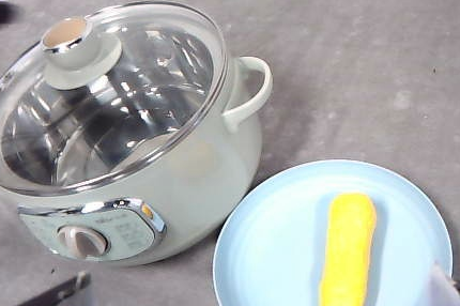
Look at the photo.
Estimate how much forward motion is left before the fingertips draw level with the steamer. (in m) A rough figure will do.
Moving straight along its axis, the tool tip reaches the level of the steamer after 0.23 meters.
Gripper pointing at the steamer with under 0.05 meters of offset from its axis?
no
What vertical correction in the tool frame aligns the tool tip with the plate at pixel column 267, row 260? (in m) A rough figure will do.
In the end effector's frame, the vertical correction needed to align with the plate at pixel column 267, row 260 is 0.14 meters down.
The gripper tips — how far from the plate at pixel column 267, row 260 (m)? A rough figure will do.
Straight-line range from the fingertips to the plate: 0.31 meters.
